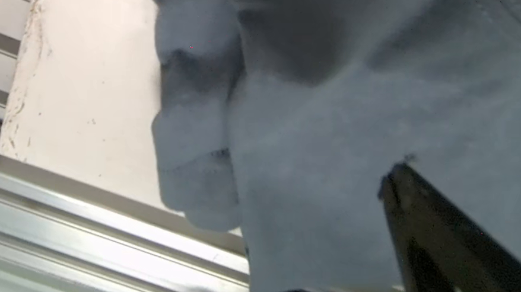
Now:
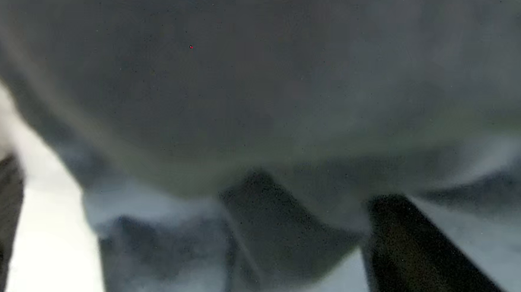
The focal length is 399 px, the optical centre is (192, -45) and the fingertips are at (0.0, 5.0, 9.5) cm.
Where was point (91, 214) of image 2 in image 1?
[159, 37]
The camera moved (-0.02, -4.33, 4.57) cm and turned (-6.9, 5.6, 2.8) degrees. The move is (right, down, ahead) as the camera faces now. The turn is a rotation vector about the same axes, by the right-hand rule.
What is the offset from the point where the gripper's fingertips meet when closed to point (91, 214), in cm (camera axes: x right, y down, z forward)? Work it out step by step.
In image 1: (159, 37)
Lens distortion: small
Without the rotation = (159, 37) rotated by (6.9, -5.6, -2.8) degrees = (123, -9)
Shift in y = -9 - 214 = -223 px
Pixels from centre = -9 - (-45) = 36 px
Depth = (focal length × move down - pixels from centre × move ahead) / shift = (399 × (-4.33) - 36 × 4.57) / (-223) = (-1727.67 - 164.52) / (-223) = -1892.19 / (-223) = 8.5 cm
Right of the camera ≈ -2.2 cm
Down from the camera ≈ 5.2 cm
From the fingertips = (right, down, depth) - fingertips = (-2.2, 5.2, 8.5) - (0.0, 5.0, 9.5) = (-2.2, 0.2, -1.0) cm
Is that point where the fingertips would close? maybe
